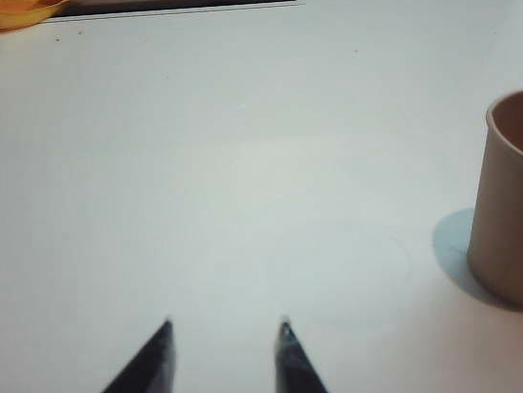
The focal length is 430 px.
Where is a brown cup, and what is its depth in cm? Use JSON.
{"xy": [517, 244], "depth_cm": 20.3}
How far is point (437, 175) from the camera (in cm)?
31.0
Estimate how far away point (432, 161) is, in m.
0.324
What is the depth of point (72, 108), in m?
0.415
